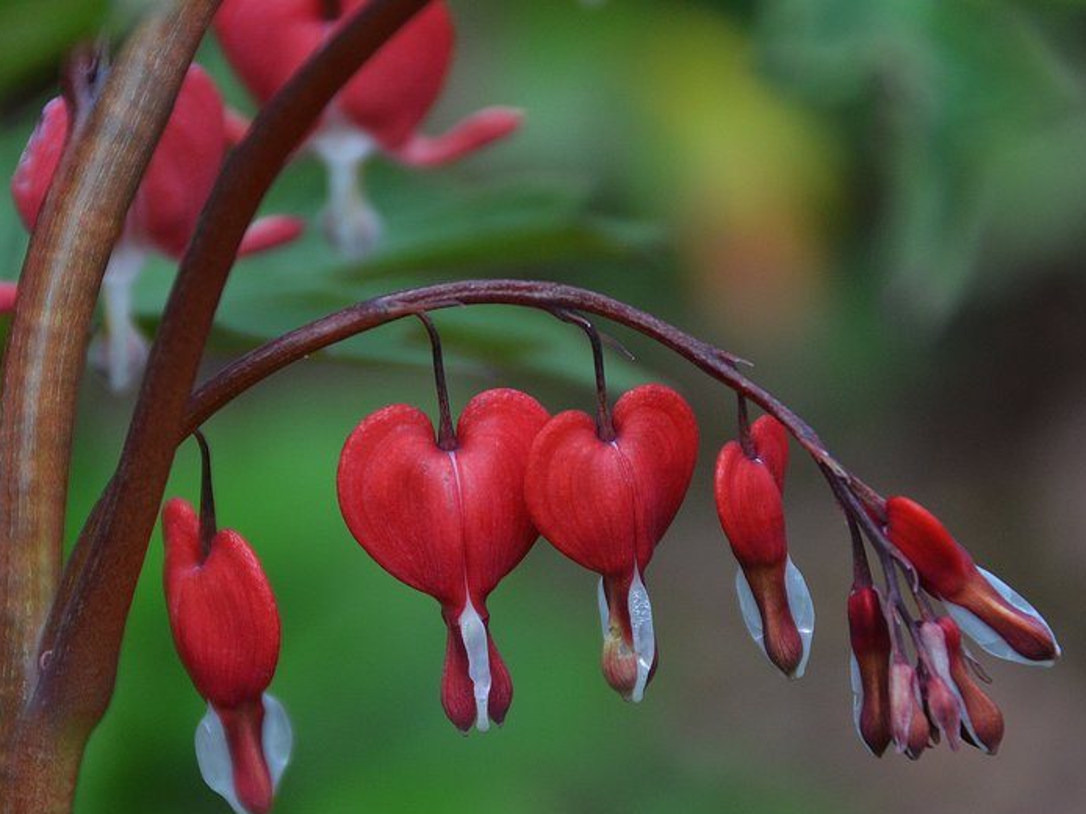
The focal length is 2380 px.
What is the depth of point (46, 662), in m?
0.232
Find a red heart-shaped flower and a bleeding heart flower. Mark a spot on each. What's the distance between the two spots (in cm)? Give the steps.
Red heart-shaped flower: pixel (448, 523), depth ≈ 25.2 cm
Bleeding heart flower: pixel (144, 215), depth ≈ 27.7 cm
Gap in the image plane ≈ 5.1 cm
Depth gap = 27.7 − 25.2 = 2.5 cm
Straight-line distance = √(gap in the image plane² + depth gap²) = √(5.1² + 2.5²) = 5.7 cm
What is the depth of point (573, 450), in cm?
24.8
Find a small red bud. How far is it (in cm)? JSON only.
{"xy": [765, 543], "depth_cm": 24.6}
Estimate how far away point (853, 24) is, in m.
0.301
